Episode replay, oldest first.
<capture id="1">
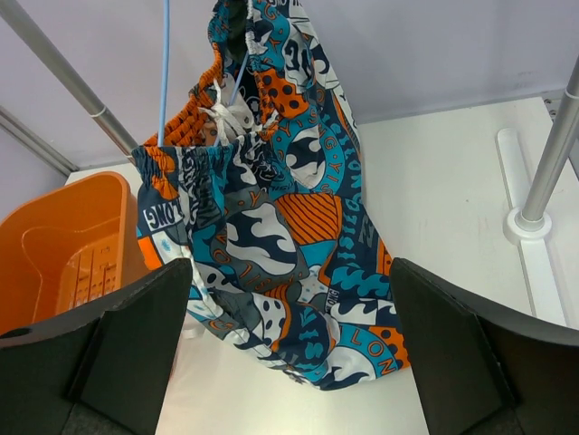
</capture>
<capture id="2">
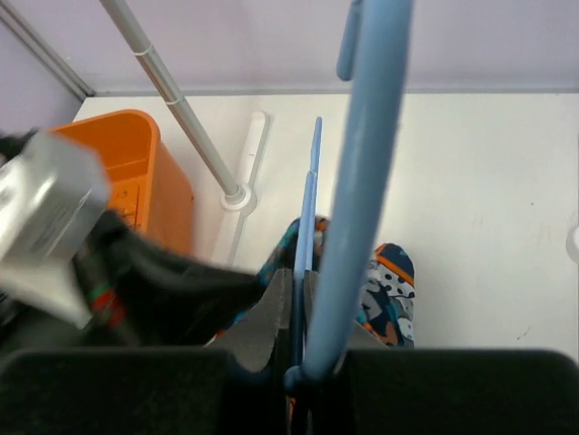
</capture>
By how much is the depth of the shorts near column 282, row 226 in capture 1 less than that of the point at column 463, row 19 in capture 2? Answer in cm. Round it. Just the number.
16
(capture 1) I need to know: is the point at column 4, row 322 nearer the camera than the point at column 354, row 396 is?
No
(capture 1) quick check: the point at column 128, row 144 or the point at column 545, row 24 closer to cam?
point at column 128, row 144
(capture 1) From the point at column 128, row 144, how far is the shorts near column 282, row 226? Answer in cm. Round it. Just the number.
22
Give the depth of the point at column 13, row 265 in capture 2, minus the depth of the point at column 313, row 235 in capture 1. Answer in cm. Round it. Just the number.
-33
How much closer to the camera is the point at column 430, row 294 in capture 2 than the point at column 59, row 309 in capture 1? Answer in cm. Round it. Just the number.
14
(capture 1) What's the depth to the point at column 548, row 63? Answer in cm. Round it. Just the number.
61
